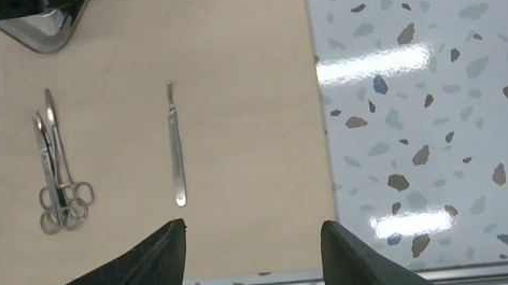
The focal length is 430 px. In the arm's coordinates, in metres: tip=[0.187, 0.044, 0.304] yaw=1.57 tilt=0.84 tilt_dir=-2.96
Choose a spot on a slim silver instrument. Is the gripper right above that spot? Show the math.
Slim silver instrument: at (177, 154)
Going straight down, the gripper lands at: (312, 181)
Offset right in the image: about -0.146 m
Offset up in the image: about 0.029 m
Image right, in the arm's axes = (cos(yaw), sin(yaw)) = (cos(1.57), sin(1.57)) = (0.001, 1.000)
Image up, in the arm's axes = (-sin(yaw), cos(yaw)) = (-1.000, 0.001)
Move = offset right * image right + offset up * image up = -0.146 * (0.001, 1.000) + 0.029 * (-1.000, 0.001) = (-0.029, -0.146) m
Target = tip + move = (0.187, 0.044) + (-0.029, -0.146) = (0.158, -0.102) m
Distance to move = sqrt((-0.029)^2 + (-0.146)^2) = 0.149 m
Lined up (within 0.02 m)? 0.149 >= 0.02, so no
